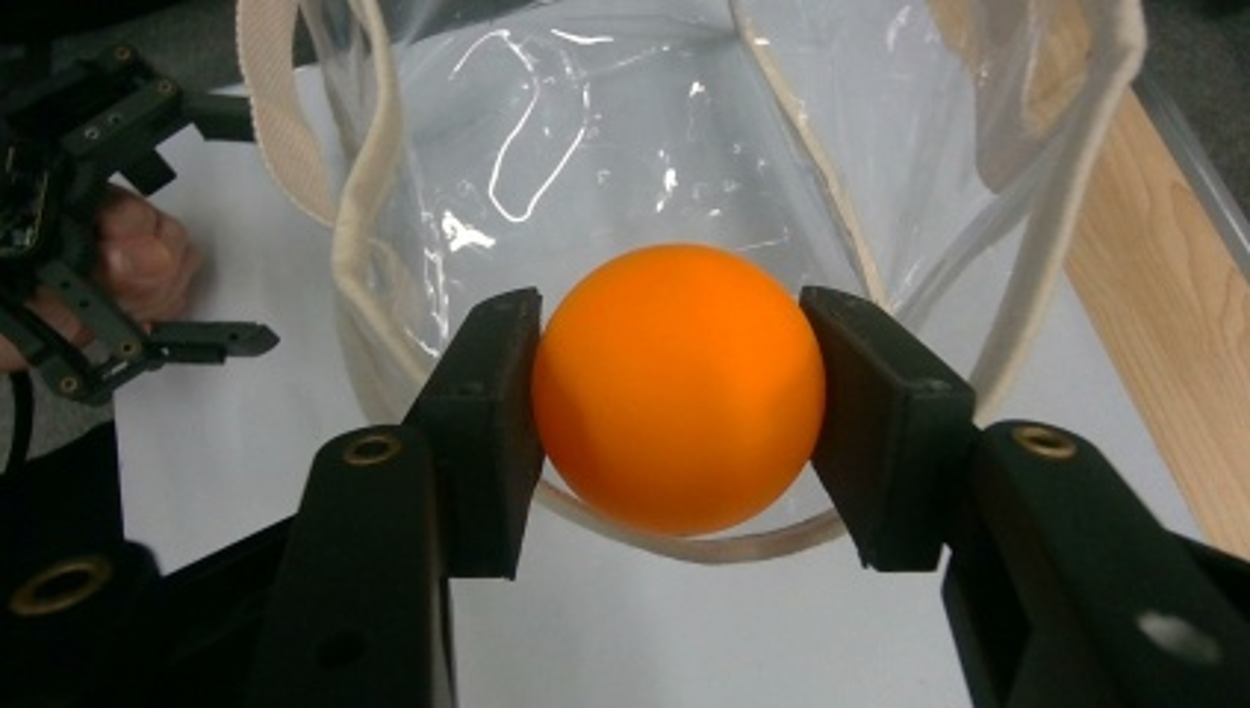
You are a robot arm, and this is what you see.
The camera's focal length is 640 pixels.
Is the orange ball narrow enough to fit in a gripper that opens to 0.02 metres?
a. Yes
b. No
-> b
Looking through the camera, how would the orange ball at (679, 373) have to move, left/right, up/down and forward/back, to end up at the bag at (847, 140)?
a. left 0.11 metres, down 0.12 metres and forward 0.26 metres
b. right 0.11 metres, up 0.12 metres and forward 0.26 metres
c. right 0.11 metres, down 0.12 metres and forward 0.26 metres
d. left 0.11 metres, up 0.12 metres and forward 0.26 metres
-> b
